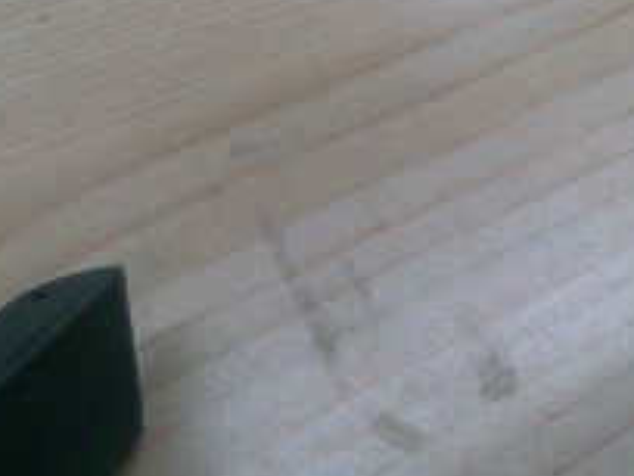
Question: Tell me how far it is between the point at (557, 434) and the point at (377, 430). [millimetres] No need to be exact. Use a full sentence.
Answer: Between the point at (557, 434) and the point at (377, 430), the distance is 27 millimetres.

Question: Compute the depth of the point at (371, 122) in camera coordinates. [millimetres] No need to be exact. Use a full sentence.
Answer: In this image, the depth of the point at (371, 122) is roughly 123 millimetres.

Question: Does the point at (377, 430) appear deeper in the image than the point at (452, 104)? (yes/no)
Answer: No

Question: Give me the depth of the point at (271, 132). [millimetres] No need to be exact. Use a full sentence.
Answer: The range from the camera to the point at (271, 132) is 124 millimetres.

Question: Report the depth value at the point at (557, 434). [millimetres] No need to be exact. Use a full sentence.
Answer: Relative to the camera, the point at (557, 434) sits at a depth of 96 millimetres.

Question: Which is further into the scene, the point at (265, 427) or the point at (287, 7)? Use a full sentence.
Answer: In this photo, of the point at (265, 427) and the point at (287, 7), the more distant one is the point at (287, 7).

